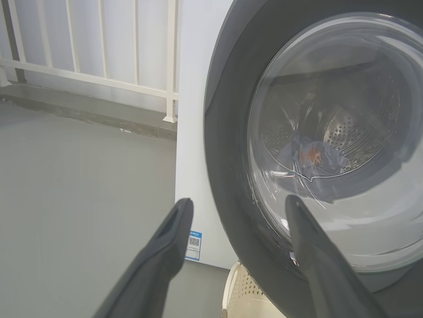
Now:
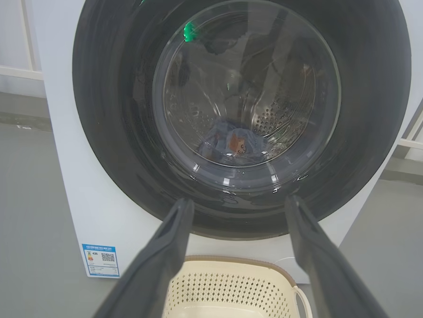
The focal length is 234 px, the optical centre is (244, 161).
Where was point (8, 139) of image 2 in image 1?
[112, 139]
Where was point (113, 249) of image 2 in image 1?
[200, 235]
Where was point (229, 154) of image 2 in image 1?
[303, 164]
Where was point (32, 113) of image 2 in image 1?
[133, 119]
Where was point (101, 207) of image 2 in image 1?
[197, 198]
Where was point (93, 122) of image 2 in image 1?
[210, 129]
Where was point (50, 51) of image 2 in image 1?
[185, 75]
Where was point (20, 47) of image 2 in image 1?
[130, 66]
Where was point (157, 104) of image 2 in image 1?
[255, 118]
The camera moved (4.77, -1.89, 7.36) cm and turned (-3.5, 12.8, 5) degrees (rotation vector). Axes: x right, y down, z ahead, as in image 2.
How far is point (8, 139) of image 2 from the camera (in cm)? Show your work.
Same point in image 1: (112, 139)
Lens distortion: too large to triangulate
Depth ~ 92.5 cm
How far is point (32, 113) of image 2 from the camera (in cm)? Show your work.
Same point in image 1: (133, 119)
Lens distortion: too large to triangulate
Depth ~ 96.4 cm
